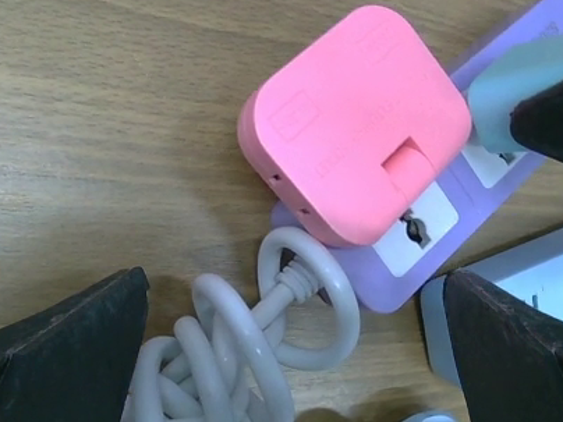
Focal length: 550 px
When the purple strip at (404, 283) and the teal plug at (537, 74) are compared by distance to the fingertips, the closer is the purple strip.
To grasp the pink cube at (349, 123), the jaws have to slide right.
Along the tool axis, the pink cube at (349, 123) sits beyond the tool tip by thirty-seven millimetres.
